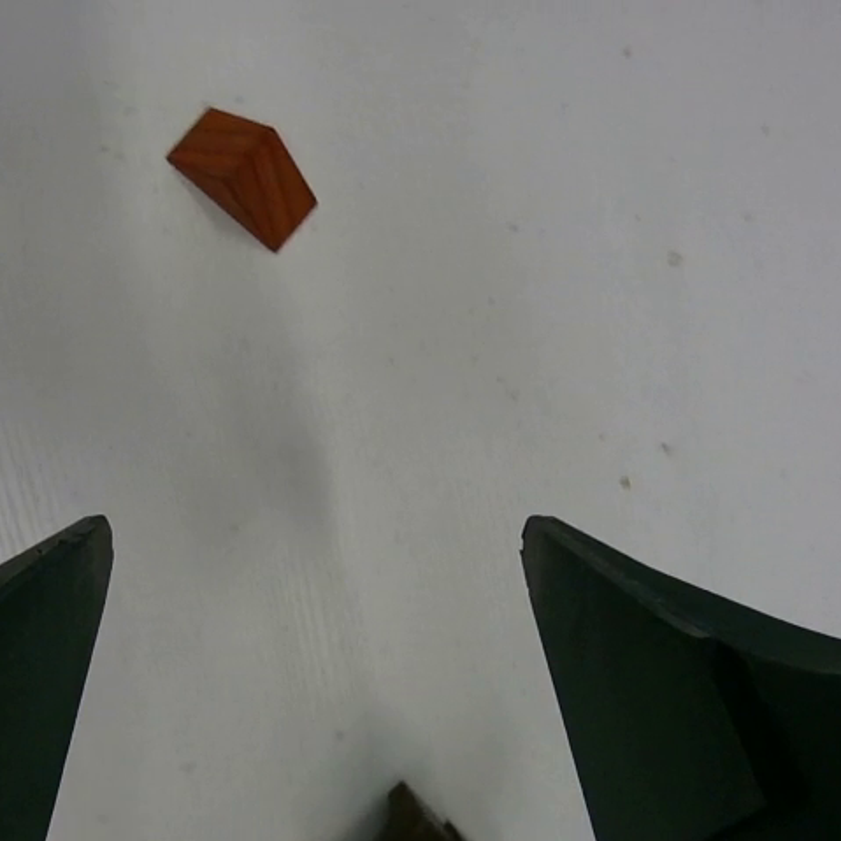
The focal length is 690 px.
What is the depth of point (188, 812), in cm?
28.5
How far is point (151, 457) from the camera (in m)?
0.287
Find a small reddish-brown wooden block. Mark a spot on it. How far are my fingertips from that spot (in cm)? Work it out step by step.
Where the fingertips would meet: at (323, 515), depth ~ 14.9 cm
Small reddish-brown wooden block: at (232, 157), depth ~ 27.2 cm
Ahead = object depth - fingertip depth = 27.2 - 14.9 = 12.3 cm
Right of the fingertips ~ -3.7 cm
Down from the fingertips ~ -12.7 cm
Total distance = sqrt(ahead**2 + right**2 + down**2) = sqrt(12.3**2 + (-3.7)**2 + (-12.7)**2) = 18.1 cm
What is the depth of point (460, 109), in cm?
31.9
